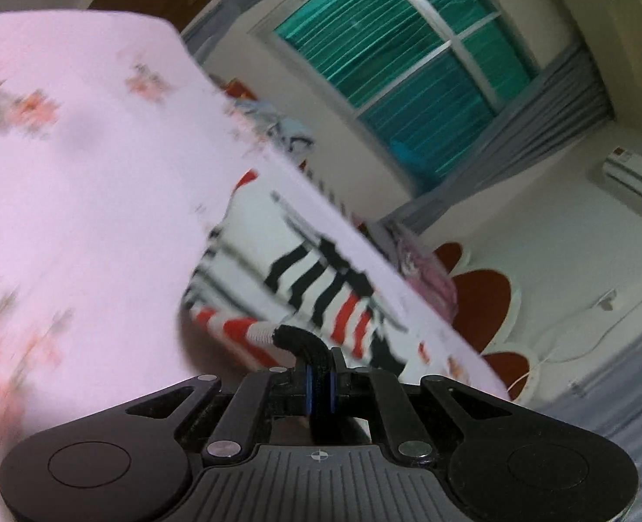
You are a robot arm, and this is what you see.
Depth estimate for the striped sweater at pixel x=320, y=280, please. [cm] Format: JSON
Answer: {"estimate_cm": 45.5}
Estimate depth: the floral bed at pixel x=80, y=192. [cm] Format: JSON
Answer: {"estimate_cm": 20.7}
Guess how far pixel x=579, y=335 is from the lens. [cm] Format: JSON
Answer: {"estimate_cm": 121.7}
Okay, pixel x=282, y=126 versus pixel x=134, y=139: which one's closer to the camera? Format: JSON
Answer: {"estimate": "pixel x=134, y=139"}
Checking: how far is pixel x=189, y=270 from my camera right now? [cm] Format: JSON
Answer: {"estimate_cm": 26.8}
